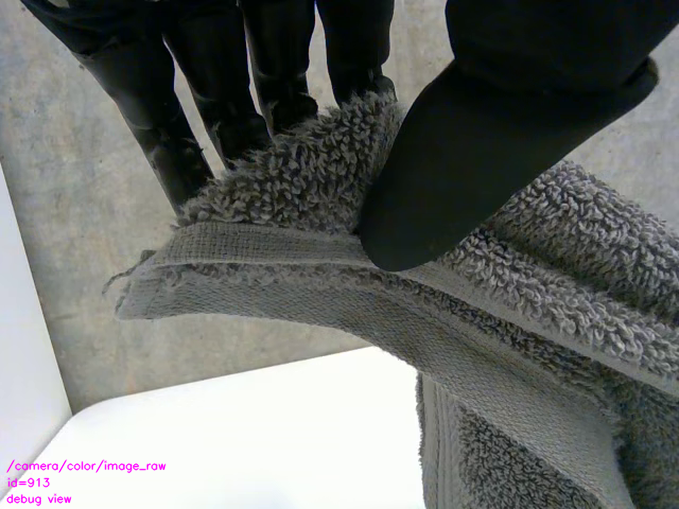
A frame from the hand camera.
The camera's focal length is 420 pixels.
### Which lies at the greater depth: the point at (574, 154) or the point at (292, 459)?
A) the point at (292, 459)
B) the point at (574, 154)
B) the point at (574, 154)

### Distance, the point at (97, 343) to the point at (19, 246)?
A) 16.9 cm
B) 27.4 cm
A) 16.9 cm

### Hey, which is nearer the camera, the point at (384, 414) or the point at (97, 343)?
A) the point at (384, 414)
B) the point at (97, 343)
A) the point at (384, 414)

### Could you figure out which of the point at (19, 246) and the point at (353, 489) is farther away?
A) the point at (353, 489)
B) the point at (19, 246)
B) the point at (19, 246)

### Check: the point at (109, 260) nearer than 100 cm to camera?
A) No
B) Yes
B) Yes

